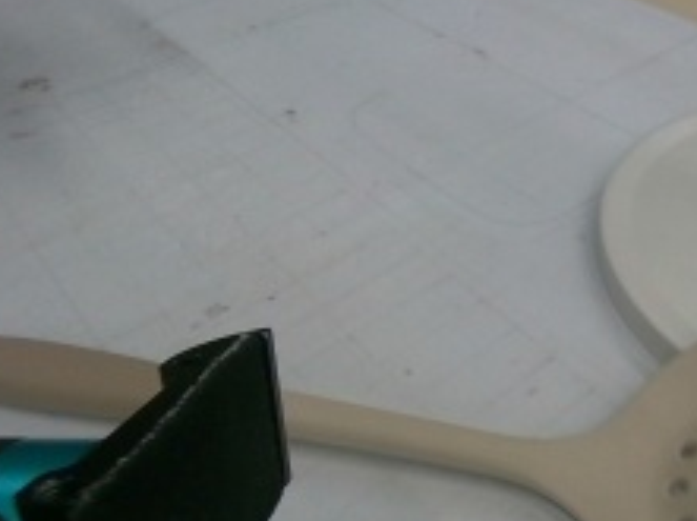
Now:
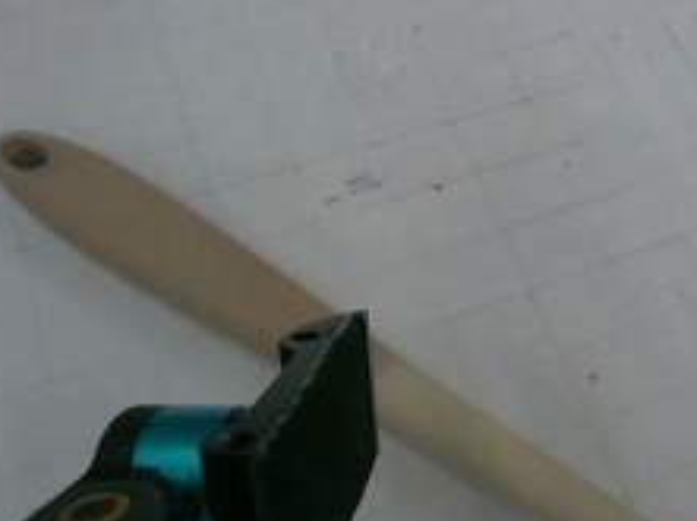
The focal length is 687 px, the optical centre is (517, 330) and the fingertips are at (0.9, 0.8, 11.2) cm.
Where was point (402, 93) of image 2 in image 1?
[233, 253]
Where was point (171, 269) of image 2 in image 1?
[80, 386]
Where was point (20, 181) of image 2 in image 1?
out of view
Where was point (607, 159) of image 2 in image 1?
[386, 249]
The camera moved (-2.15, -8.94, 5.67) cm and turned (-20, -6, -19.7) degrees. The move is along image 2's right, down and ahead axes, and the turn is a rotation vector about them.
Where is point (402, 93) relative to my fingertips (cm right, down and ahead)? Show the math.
In image 1: (233, 253)
Lens distortion: small
Corrected for the turn = (233, 253) rotated by (20, 6, 19.7) degrees = (372, -91)
Disparity in y = -91 - 93 = -184 px
Pixels from centre = -91 - 330 = -421 px
Depth = (focal length × move down - pixels from centre × move ahead) / disparity = (687 × (-8.94) - (-421) × 5.67) / (-184) = (-6141.78 - (-2387.07)) / (-184) = -3754.71 / (-184) = 20.4 cm
Right of the camera = (x - centre x) × depth / focal length = (402 - 517) × 20.4 / 687 = -3.4 cm
Down from the camera = (y - centre y) × depth / focal length = (93 - 330) × 20.4 / 687 = -7.0 cm
Offset = (right, down, depth) - fingertips = (-3.4, -7.0, 20.4) - (0.9, 0.8, 11.2) = (-4.3, -7.8, 9.2) cm
Between the fingers? no
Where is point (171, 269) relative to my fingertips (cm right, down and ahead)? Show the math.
In image 1: (80, 386)
Lens distortion: small
Corrected for the turn = (80, 386) rotated by (20, 6, 19.7) degrees = (196, 7)
Disparity in y = 7 - 269 = -262 px
Pixels from centre = 7 - 330 = -323 px
Depth = (focal length × move down - pixels from centre × move ahead) / disparity = (687 × (-8.94) - (-323) × 5.67) / (-262) = (-6141.78 - (-1831.41)) / (-262) = -4310.37 / (-262) = 16.5 cm
Right of the camera = (x - centre x) × depth / focal length = (171 - 517) × 16.5 / 687 = -8.3 cm
Down from the camera = (y - centre y) × depth / focal length = (269 - 330) × 16.5 / 687 = -1.5 cm
Offset = (right, down, depth) - fingertips = (-8.3, -1.5, 16.5) - (0.9, 0.8, 11.2) = (-9.2, -2.3, 5.3) cm
Between the fingers? no
